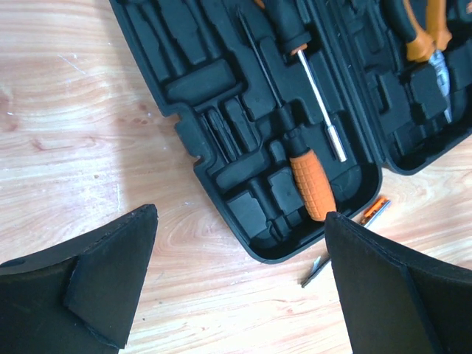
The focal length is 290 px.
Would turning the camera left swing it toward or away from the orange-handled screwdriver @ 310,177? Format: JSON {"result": "away from"}
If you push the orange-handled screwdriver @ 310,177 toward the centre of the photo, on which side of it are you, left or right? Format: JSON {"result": "right"}
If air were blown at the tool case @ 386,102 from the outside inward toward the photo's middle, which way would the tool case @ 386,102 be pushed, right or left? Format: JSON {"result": "left"}
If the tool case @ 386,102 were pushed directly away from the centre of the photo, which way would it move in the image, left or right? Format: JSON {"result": "right"}
